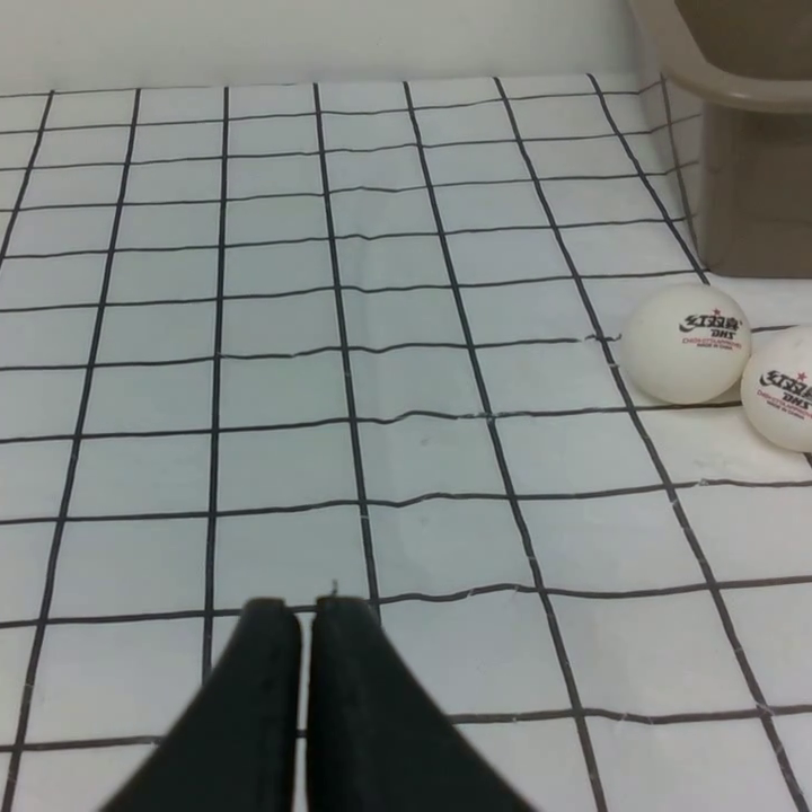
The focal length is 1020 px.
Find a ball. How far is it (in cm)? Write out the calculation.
Position in the image: (686, 334)
Opposite edges: (629, 319), (742, 368)
Apparent span = sqrt((742 - 629)**2 + (368 - 319)**2) = 123 px
Physical span ~ 3.8 cm
Distance from the camera = focal length * physical span / apparent span = 1020 * 3.8 / 123 = 31.5 cm
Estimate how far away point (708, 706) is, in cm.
25.7
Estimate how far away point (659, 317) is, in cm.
33.0
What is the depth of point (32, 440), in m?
0.34
